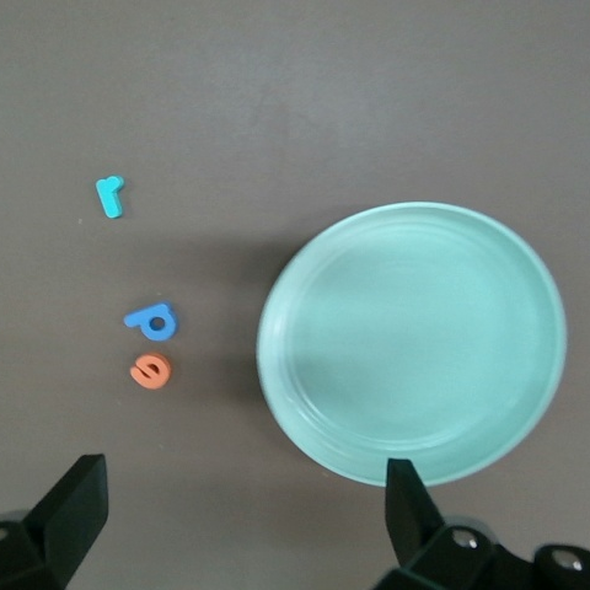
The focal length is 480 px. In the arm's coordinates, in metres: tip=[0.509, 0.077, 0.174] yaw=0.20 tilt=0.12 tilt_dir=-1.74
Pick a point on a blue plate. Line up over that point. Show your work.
Blue plate: pixel (411, 338)
Spot straight below the gripper: (273, 335)
Gap right in the picture ~ 0.095 m
Gap up in the picture ~ -0.009 m
Picture right, in the arm's axes = (cos(yaw), sin(yaw)) = (cos(0.20), sin(0.20)) = (0.980, 0.199)
Picture up, in the arm's axes = (-sin(yaw), cos(yaw)) = (-0.199, 0.980)
Move = gap right * picture right + gap up * picture up = 0.095 * (0.980, 0.199) + (-0.009) * (-0.199, 0.980) = (0.095, 0.010) m
Goal = tip + move = (0.509, 0.077) + (0.095, 0.010) = (0.604, 0.087) m
Length of the move = sqrt(0.095**2 + 0.010**2) = 0.096 m
Lined up before moving (within 0.02 m)? 0.096 >= 0.02, so no
